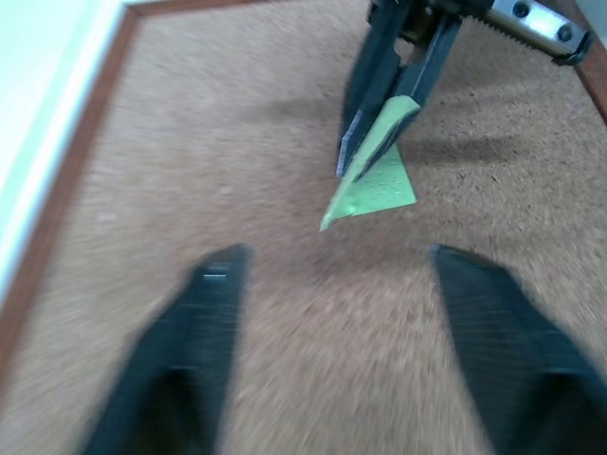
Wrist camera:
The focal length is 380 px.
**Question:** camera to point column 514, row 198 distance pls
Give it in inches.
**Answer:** Looks like 6.3 in.

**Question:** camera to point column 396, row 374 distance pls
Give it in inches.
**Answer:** Looks like 5.2 in.

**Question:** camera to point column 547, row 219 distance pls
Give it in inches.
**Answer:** Looks like 6.1 in.

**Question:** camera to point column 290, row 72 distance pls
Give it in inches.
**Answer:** Looks like 8.7 in.

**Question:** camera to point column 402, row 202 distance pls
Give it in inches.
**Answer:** Looks like 6.6 in.

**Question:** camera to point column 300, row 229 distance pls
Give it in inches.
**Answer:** Looks like 6.5 in.

